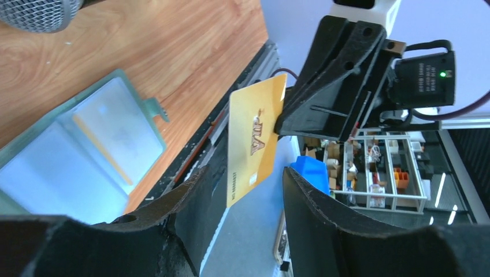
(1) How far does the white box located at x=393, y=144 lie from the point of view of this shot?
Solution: Around 5.117 m
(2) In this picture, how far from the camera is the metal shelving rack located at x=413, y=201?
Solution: Around 4.238 m
